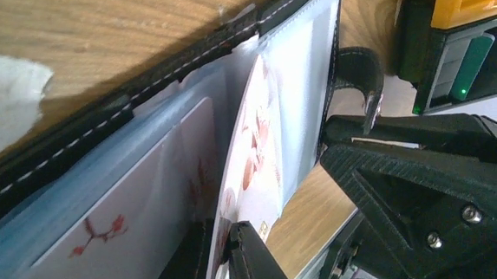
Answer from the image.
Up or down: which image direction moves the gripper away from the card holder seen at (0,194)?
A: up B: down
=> B
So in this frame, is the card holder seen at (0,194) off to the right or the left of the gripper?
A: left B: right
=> A
